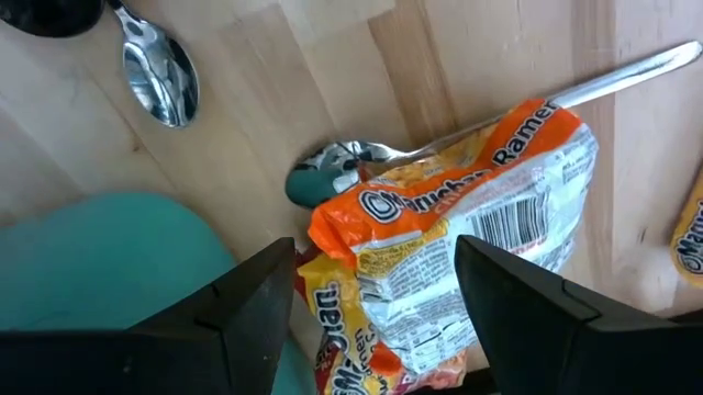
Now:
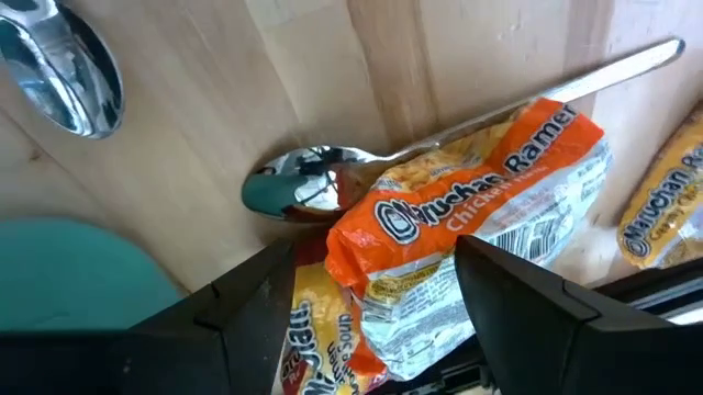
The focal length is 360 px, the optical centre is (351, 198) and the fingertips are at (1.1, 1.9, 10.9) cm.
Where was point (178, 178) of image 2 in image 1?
[236, 169]
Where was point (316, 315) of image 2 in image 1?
[345, 297]
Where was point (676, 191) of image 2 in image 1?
out of view
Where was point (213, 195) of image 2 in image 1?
[263, 187]
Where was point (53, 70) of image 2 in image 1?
[153, 73]
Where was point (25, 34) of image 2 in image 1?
[140, 52]
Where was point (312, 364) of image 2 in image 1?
[340, 348]
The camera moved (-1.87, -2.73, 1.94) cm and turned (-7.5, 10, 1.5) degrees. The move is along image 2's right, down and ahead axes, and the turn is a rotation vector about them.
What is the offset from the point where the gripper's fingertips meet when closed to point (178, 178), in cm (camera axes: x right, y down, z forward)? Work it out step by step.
In image 1: (236, 169)
Lens distortion: small
Without the rotation = (236, 169) rotated by (7.5, -10, -1.5) degrees = (157, 121)
Disparity in y = 121 - 178 = -57 px
Pixels from centre = 121 - 198 = -77 px
Depth = (focal length · move down - pixels from centre · move ahead) / disparity = (360 · (-2.73) - (-77) · 1.94) / (-57) = (-982.8 - (-149.38)) / (-57) = -833.42 / (-57) = 14.6 cm
Right of the camera = (x - centre x) · depth / focal length = (178 - 351) · 14.6 / 360 = -7.0 cm
Down from the camera = (y - centre y) · depth / focal length = (178 - 198) · 14.6 / 360 = -0.8 cm
From the fingertips = (right, down, depth) - fingertips = (-7.0, -0.8, 14.6) - (1.1, 1.9, 10.9) = (-8.1, -2.7, 3.7) cm
Is that point where the fingertips would close? no
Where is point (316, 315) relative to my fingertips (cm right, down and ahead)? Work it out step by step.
In image 1: (345, 297)
Lens distortion: small
Without the rotation = (345, 297) rotated by (7.5, -10, -1.5) degrees = (284, 250)
Disparity in y = 250 - 315 = -65 px
Pixels from centre = 250 - 198 = 52 px
Depth = (focal length · move down - pixels from centre · move ahead) / disparity = (360 · (-2.73) - 52 · 1.94) / (-65) = (-982.8 - 100.88) / (-65) = -1083.68 / (-65) = 16.7 cm
Right of the camera = (x - centre x) · depth / focal length = (316 - 351) · 16.7 / 360 = -1.6 cm
Down from the camera = (y - centre y) · depth / focal length = (315 - 198) · 16.7 / 360 = 5.4 cm
From the fingertips = (right, down, depth) - fingertips = (-1.6, 5.4, 16.7) - (1.1, 1.9, 10.9) = (-2.7, 3.5, 5.8) cm
Is that point where the fingertips would close? no
